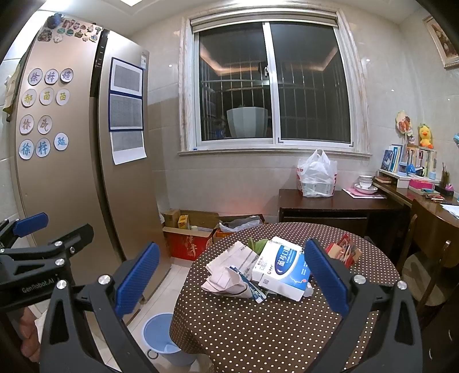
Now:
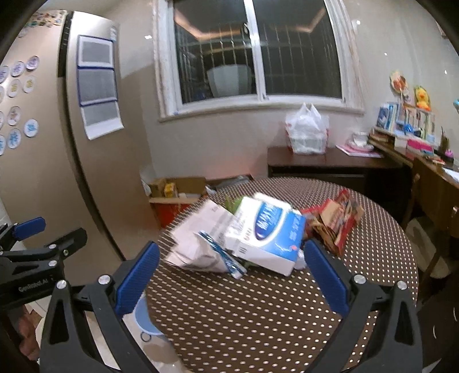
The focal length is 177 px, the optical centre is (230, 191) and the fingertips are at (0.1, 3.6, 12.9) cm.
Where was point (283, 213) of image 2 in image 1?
[296, 254]
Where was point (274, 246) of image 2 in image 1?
[290, 279]
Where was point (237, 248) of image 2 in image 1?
[262, 279]
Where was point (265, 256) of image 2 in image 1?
[283, 286]
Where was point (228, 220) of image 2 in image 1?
[253, 258]
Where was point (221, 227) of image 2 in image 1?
[247, 263]
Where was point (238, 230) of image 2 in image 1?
[263, 267]
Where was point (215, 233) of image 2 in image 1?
[242, 267]
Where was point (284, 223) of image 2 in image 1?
[297, 262]
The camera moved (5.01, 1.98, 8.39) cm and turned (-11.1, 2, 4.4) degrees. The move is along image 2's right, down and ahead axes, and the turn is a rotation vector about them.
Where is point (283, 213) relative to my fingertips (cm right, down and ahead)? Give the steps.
Match in image 1: (296, 254)
Lens distortion: small
With the camera's turn undone = (296, 254) rotated by (11.1, -2, -4.4) degrees = (289, 212)
Parallax in x = 289 − 283 = 6 px, too small to triangulate
Depth ≈ 30.3 cm
Right of the camera ≈ 9.3 cm
Down from the camera ≈ 3.9 cm
From the fingertips = (right, down, depth) − fingertips = (9.3, 3.9, 30.3) − (0.1, 3.6, 12.9) = (9.2, 0.3, 17.4) cm
Between the fingers? no
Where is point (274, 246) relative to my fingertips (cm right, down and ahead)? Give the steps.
Match in image 1: (290, 279)
Lens distortion: too large to triangulate
Depth ≈ 25.8 cm
Right of the camera ≈ 6.8 cm
Down from the camera ≈ 8.4 cm
From the fingertips = (right, down, depth) − fingertips = (6.8, 8.4, 25.8) − (0.1, 3.6, 12.9) = (6.7, 4.8, 12.9) cm
Between the fingers? no
